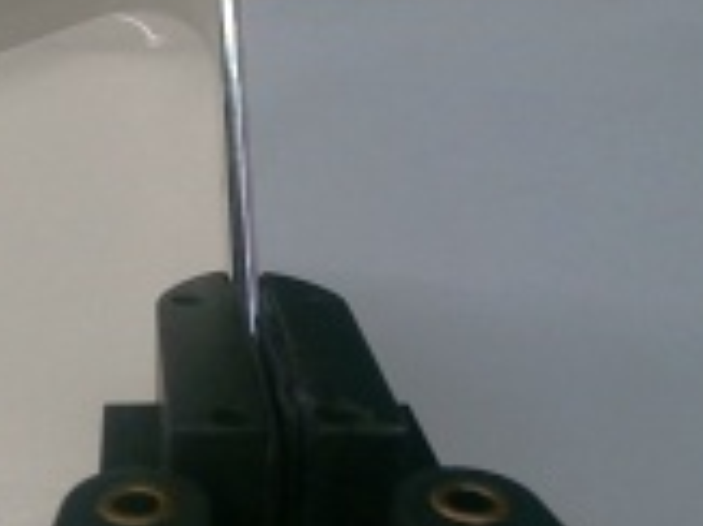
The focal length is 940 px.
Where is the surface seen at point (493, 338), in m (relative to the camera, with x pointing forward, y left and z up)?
(0.255, -0.035, -0.020)

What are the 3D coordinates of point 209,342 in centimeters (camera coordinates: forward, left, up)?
(9.0, 1.4, -0.8)

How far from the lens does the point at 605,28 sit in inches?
13.60

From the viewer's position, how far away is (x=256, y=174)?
32.3 centimetres

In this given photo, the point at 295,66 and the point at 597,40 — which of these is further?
the point at 295,66

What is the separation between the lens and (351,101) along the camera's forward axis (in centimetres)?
34.3

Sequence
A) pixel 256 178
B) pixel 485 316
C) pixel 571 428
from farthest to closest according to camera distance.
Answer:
1. pixel 256 178
2. pixel 485 316
3. pixel 571 428

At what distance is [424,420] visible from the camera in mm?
240

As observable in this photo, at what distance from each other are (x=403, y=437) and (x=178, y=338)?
25 mm

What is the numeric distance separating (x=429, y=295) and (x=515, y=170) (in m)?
0.056

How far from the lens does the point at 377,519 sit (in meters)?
0.077

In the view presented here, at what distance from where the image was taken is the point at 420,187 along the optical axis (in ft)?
0.996

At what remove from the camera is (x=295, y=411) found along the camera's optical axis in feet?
0.264

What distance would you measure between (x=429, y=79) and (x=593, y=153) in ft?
0.229

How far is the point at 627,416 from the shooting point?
0.759 feet

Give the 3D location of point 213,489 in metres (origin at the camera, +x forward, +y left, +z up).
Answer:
(0.075, 0.011, -0.019)

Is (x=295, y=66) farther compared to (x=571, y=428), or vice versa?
(x=295, y=66)

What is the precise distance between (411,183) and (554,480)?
115mm

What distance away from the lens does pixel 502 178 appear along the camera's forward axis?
29.9 cm

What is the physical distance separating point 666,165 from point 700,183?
11mm

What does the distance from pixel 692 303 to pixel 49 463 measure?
16.8 cm

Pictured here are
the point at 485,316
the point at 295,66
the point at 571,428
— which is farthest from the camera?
the point at 295,66
